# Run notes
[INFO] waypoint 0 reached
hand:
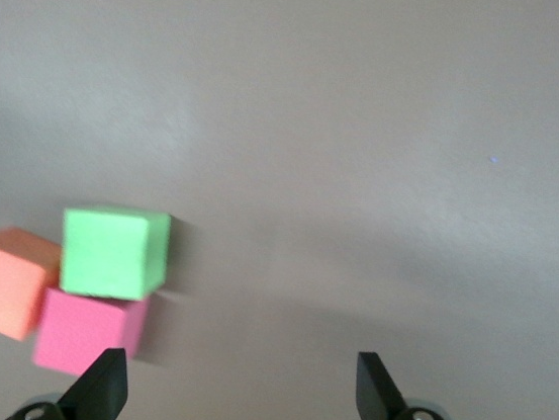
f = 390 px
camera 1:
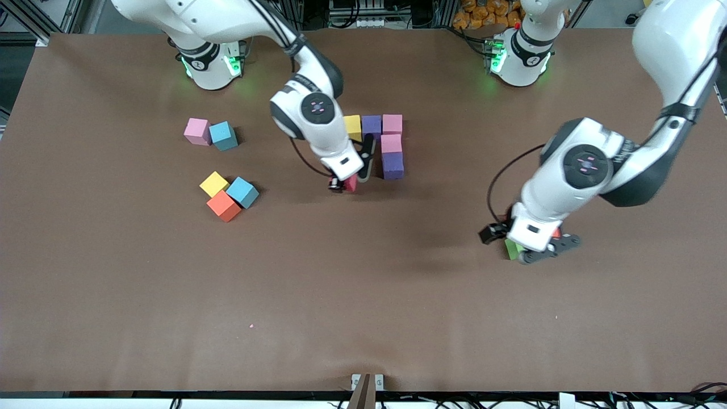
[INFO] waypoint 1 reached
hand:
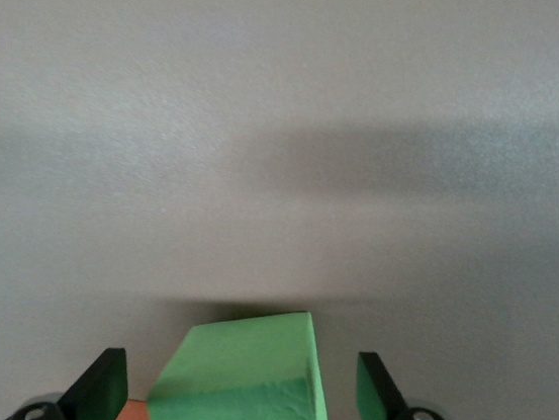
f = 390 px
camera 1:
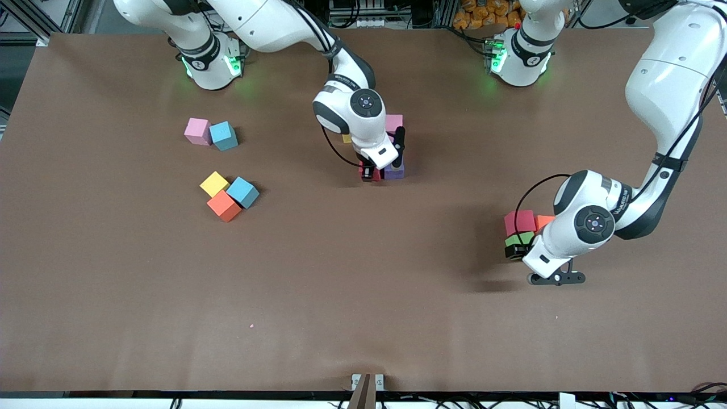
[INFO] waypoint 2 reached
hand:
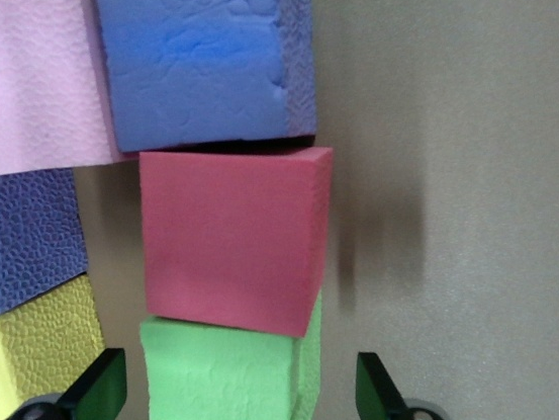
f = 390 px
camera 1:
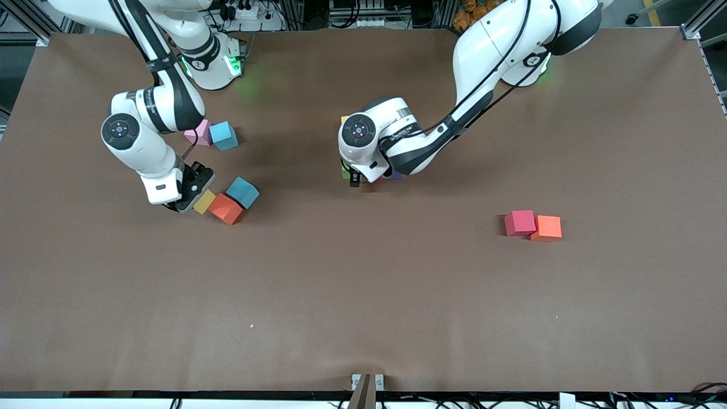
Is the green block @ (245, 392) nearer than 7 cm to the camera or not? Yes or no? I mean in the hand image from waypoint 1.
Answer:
No.
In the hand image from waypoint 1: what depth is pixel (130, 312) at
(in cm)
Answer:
Its depth is about 20 cm.
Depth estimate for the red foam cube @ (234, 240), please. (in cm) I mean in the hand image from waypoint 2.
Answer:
Depth: 13 cm.
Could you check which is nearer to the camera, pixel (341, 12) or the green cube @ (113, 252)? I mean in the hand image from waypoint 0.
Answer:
The green cube @ (113, 252) is closest.
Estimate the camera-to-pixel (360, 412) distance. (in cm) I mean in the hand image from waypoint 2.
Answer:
Maybe 14 cm.
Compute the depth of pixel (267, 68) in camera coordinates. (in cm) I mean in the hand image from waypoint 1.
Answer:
18 cm from the camera.
